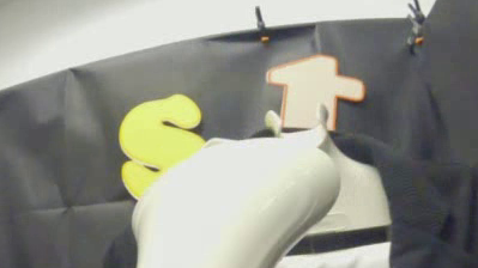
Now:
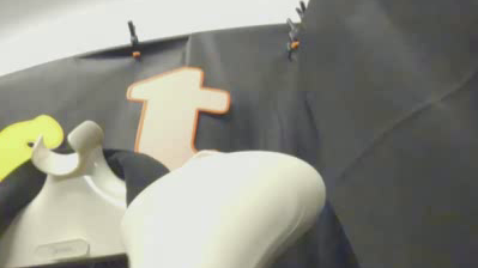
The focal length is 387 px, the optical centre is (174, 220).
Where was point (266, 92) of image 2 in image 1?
[393, 84]
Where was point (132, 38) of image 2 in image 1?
[258, 23]
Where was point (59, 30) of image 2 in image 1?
[163, 14]
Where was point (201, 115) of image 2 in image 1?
[340, 102]
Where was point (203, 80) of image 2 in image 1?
[337, 68]
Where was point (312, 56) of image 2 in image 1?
[441, 54]
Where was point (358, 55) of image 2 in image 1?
out of view
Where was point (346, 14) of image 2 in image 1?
out of view
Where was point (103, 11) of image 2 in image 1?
out of view
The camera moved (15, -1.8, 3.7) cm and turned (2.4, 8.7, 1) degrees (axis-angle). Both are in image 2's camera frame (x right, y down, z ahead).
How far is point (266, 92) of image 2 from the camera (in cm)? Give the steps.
Same point in image 1: (393, 84)
Lens distortion: too large to triangulate
Depth ≈ 62.5 cm
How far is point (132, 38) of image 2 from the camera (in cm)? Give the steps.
Same point in image 1: (258, 23)
Lens distortion: too large to triangulate
Depth ≈ 70.3 cm
